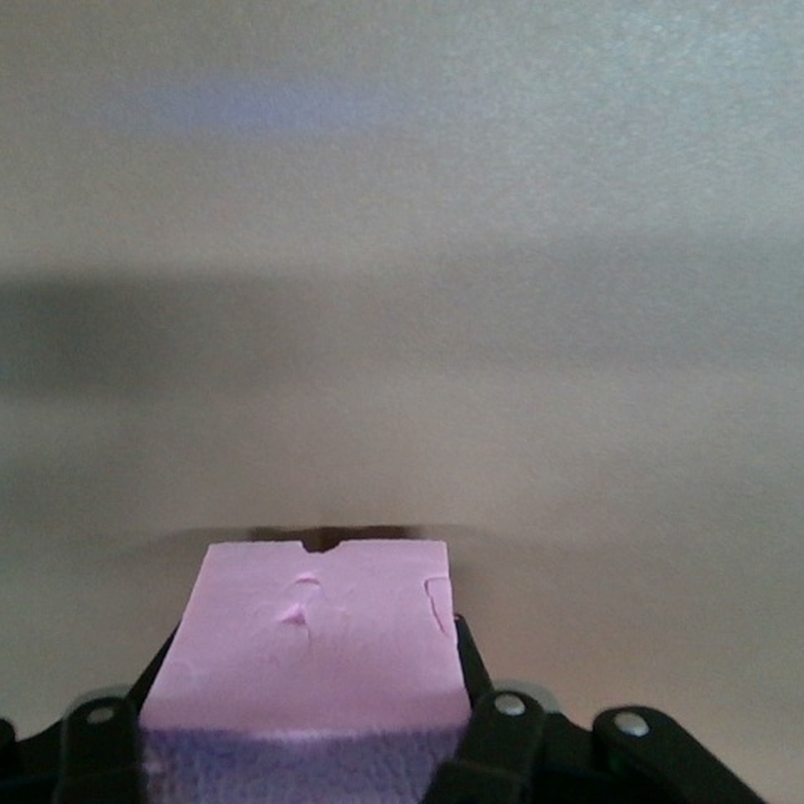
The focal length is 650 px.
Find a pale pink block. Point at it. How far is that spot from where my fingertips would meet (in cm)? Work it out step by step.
Where the fingertips would meet: at (323, 640), depth ≈ 16.4 cm
Pale pink block: at (300, 644), depth ≈ 12.8 cm
Forward = object depth - fingertip depth = 12.8 - 16.4 = -3.6 cm
Right of the fingertips ≈ -0.2 cm
Down from the fingertips ≈ -1.2 cm
Total distance = √(forward² + right² + down²) = √((-3.6)² + (-0.2)² + (-1.2)²) = 3.8 cm
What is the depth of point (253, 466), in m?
0.18
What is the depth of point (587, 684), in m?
0.20
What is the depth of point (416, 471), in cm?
17.6
